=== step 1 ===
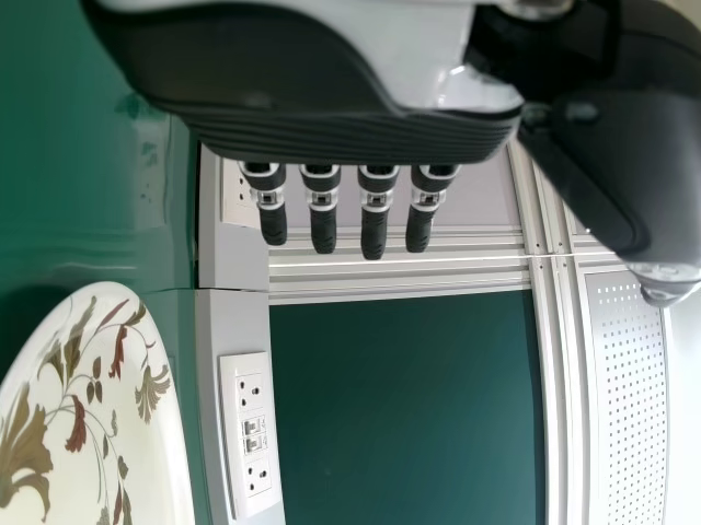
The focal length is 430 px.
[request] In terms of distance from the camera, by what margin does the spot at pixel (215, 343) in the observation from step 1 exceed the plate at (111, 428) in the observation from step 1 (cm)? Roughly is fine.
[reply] 22 cm.
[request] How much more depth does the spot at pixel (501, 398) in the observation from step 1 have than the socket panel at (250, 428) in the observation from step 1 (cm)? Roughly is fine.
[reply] 11 cm.
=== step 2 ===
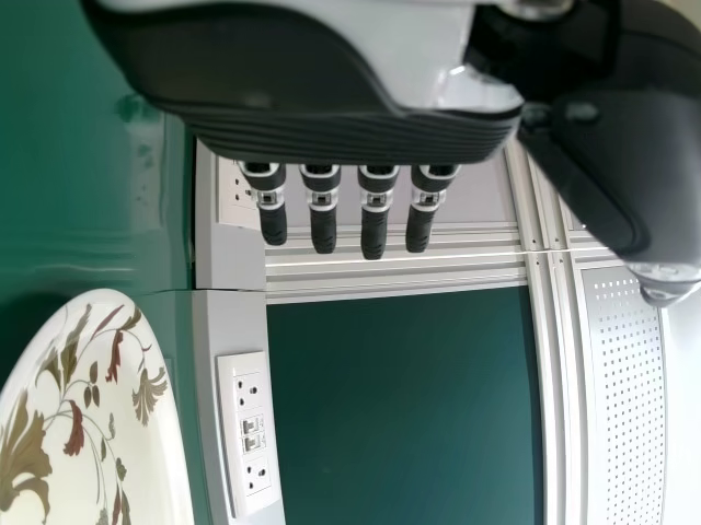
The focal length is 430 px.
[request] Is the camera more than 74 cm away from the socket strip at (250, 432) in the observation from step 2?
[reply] No.
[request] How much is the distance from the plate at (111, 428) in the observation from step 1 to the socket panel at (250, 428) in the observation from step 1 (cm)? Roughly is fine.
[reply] 24 cm.
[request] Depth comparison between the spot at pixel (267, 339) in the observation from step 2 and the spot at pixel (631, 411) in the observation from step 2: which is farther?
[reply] The spot at pixel (631, 411) in the observation from step 2.
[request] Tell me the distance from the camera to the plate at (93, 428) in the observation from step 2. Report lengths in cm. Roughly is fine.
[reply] 15 cm.
